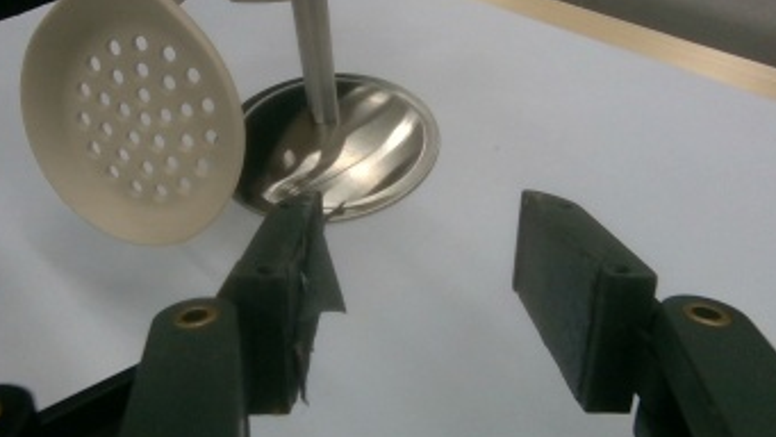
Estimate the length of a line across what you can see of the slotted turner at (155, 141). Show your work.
Actual size ≈ 10.9 cm
Endpoints: (45, 19), (219, 211)
Size in pixels = sqrt((219 - 45)^2 + (211 - 19)^2) = 259 px
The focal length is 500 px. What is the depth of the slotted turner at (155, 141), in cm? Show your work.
Distance from the camera = focal length * actual size / size in pixels = 500 * 10.9 / 259 = 21.0 cm
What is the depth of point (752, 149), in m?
0.309
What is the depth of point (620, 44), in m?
0.433
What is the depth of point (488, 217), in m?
0.277
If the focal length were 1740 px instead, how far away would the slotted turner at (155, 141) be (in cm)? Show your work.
Distance from the camera = focal length * actual size / size in pixels = 1740 * 10.9 / 259 = 73.2 cm
